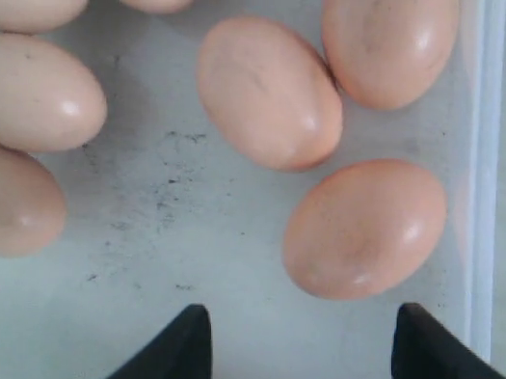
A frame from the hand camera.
How far forward must the end effector still travel before its fingertips draw level with the brown egg seen at (368, 226)? Reply in plain English.
About 2.7 cm.

Is the brown egg seen at (368, 226) sitting left or right of the fingertips? Reply in plain English.
My answer: right.

